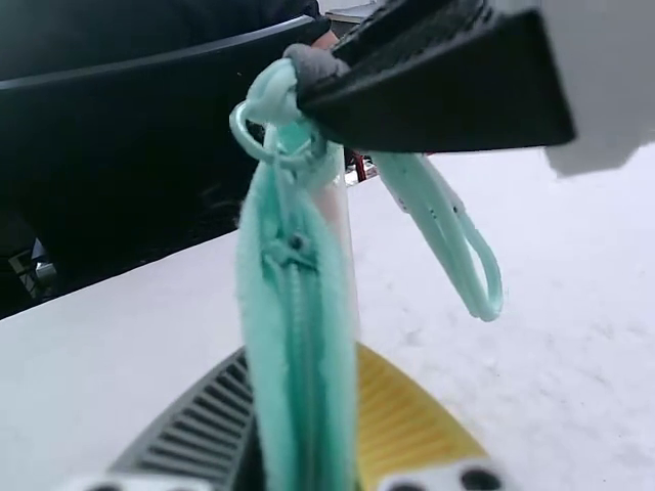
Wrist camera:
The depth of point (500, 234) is 18 inches.
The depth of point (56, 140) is 25 inches.
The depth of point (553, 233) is 17 inches.
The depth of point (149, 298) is 18 inches.
